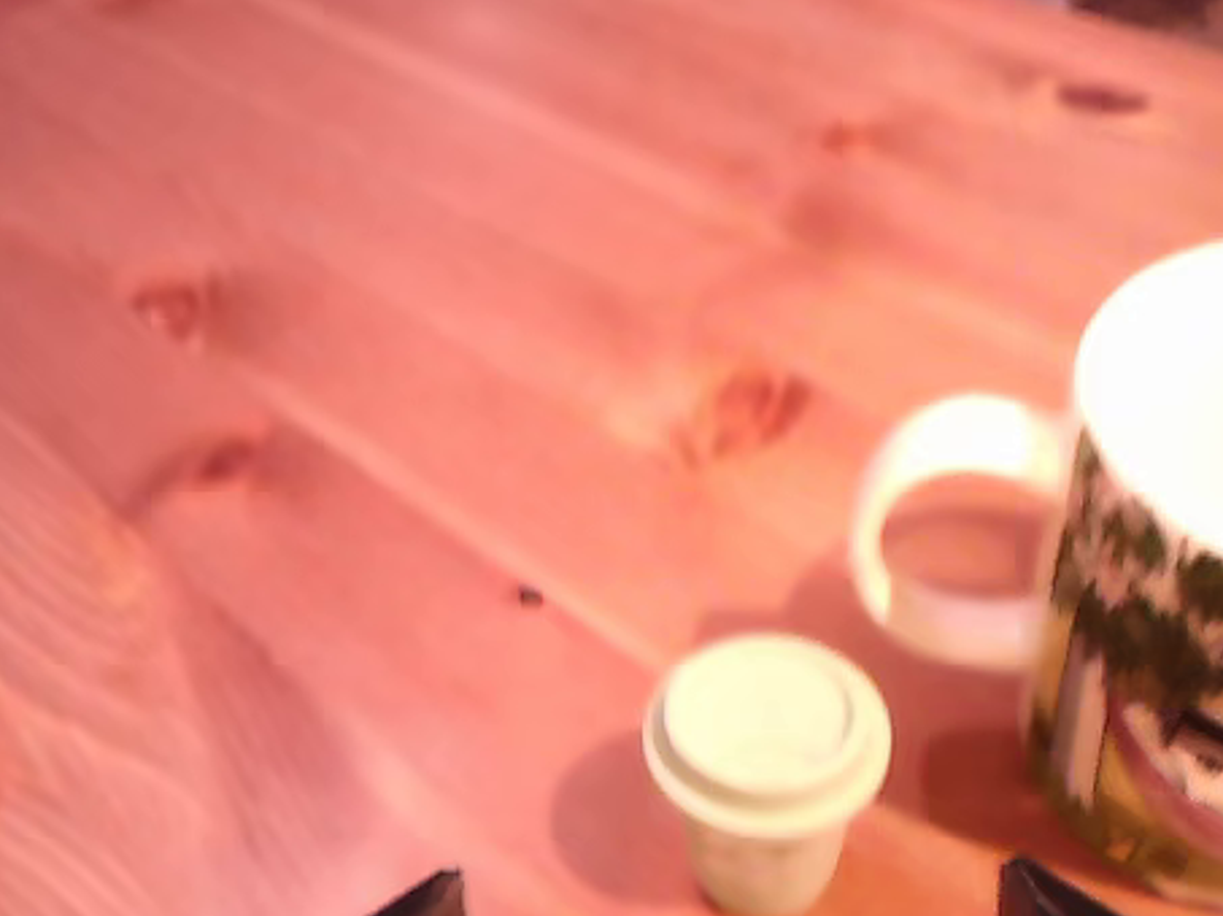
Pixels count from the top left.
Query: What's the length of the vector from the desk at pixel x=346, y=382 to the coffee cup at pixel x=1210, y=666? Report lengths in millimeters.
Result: 220 millimeters
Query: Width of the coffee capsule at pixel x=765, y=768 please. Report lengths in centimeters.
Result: 3.5 centimeters
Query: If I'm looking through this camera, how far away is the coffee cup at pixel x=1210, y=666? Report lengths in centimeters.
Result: 16.1 centimeters
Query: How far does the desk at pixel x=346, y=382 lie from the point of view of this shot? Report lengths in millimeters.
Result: 305 millimeters
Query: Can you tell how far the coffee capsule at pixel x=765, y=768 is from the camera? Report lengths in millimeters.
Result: 175 millimeters
